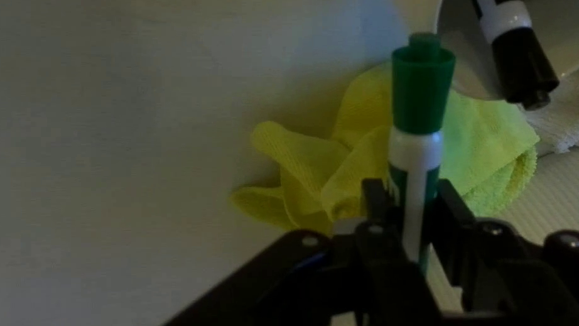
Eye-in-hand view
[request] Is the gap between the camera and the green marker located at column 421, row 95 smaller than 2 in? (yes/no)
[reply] No
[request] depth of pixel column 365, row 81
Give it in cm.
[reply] 27.2 cm
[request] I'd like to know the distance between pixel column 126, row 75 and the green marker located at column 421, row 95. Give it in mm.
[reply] 177 mm
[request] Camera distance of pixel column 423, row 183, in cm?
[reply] 14.1 cm
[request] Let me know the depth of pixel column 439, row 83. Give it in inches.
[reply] 4.9 in
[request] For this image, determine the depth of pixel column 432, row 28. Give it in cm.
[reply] 13.7 cm
